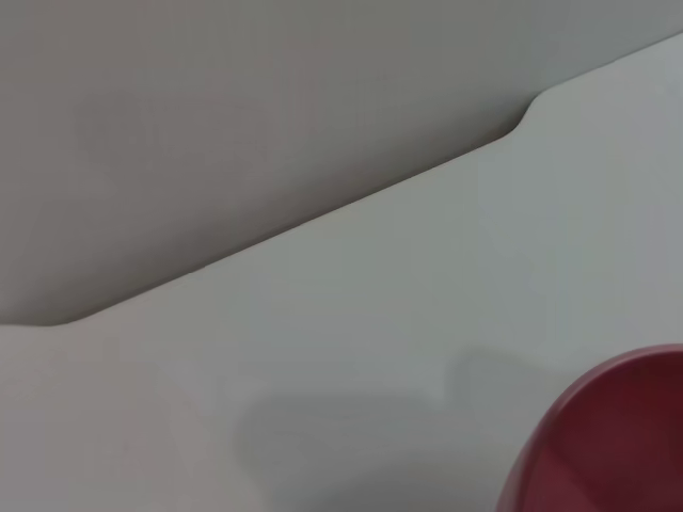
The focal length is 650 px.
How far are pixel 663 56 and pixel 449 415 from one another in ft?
1.14

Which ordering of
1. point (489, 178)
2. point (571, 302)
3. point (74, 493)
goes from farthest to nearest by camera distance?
point (489, 178) > point (571, 302) > point (74, 493)

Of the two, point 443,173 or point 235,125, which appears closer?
point 235,125

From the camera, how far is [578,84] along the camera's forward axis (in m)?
0.49

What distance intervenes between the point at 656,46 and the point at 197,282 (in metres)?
0.40

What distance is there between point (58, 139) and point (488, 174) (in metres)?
0.27

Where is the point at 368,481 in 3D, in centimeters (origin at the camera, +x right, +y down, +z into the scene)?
(1.7, 10.8, 31.6)

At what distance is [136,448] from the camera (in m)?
0.33

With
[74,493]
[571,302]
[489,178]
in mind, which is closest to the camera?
[74,493]

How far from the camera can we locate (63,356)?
36.7cm

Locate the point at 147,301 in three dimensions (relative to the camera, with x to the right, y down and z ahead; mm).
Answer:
(-111, 25, 388)

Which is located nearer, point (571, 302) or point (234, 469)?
point (234, 469)

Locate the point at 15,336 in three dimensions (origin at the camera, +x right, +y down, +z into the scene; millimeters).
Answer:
(-183, 45, 376)

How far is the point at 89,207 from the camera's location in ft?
1.16

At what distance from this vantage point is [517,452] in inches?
12.68

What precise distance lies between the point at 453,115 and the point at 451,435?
0.23 m

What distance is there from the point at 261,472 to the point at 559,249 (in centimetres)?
21.7

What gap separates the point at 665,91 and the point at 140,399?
41.6 cm

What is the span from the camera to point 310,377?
352 mm

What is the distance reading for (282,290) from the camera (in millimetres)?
388

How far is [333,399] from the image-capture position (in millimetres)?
343

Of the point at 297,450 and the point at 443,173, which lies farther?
the point at 443,173

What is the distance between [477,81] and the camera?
440 mm
